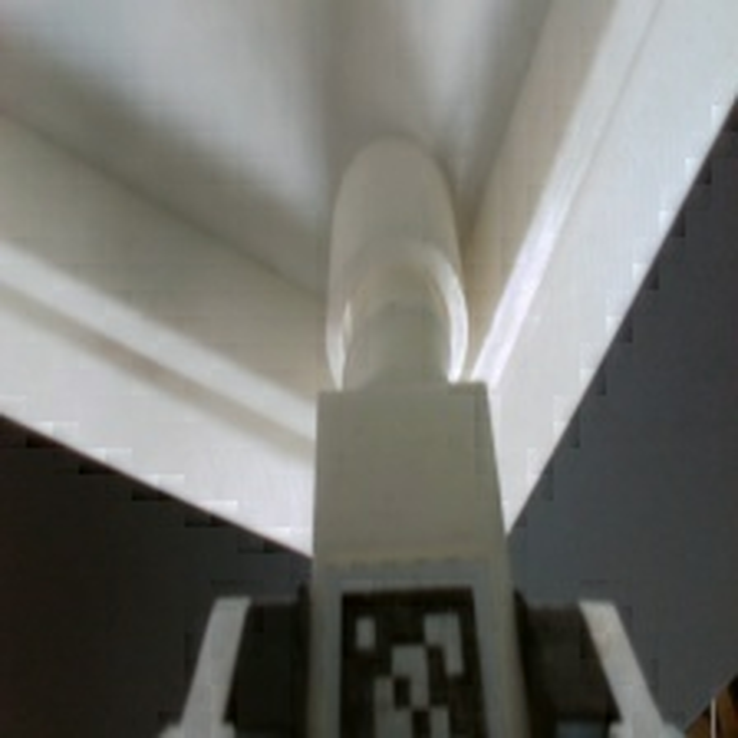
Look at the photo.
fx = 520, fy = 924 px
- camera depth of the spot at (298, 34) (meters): 0.117
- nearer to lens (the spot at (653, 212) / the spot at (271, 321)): spot at (653, 212)
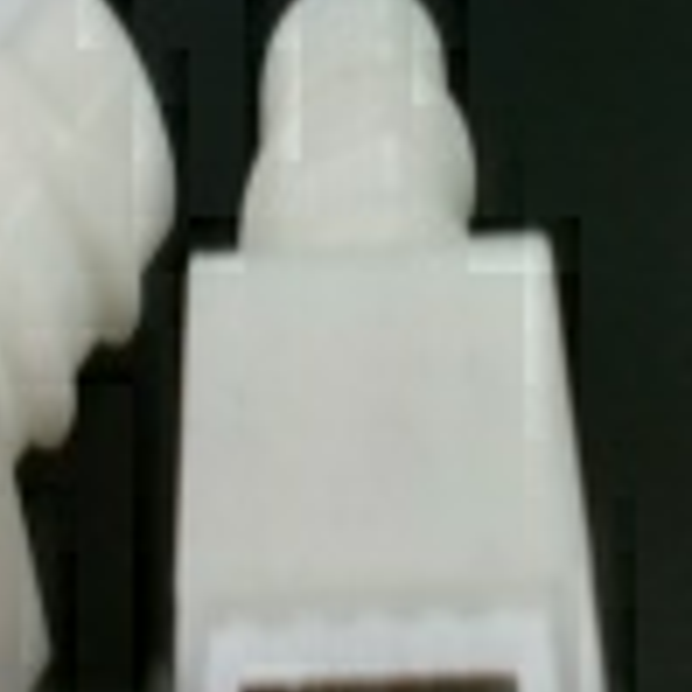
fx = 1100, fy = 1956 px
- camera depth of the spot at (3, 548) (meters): 0.098
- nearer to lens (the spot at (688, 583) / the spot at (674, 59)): spot at (688, 583)
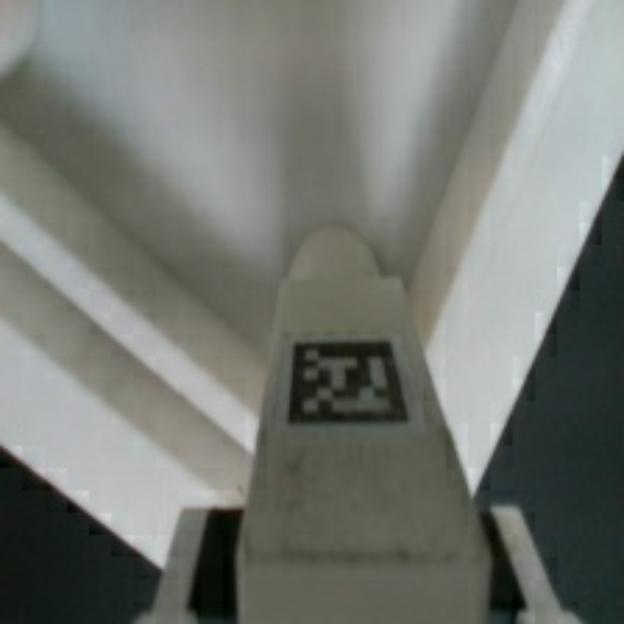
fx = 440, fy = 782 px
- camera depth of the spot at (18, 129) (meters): 0.125
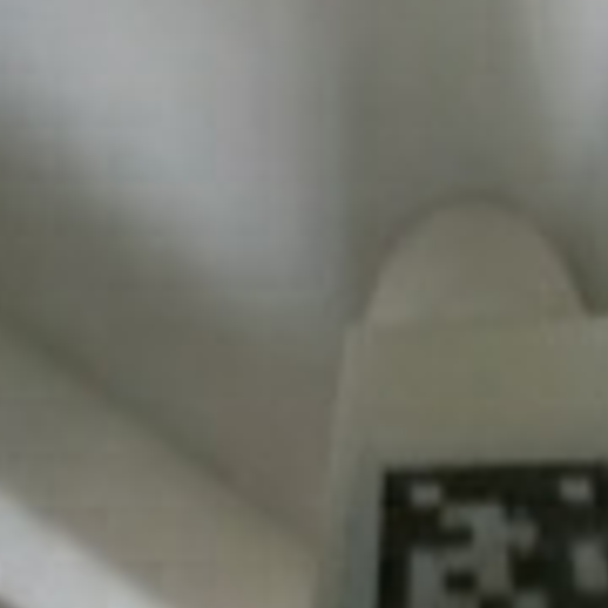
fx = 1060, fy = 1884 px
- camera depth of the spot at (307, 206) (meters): 0.133
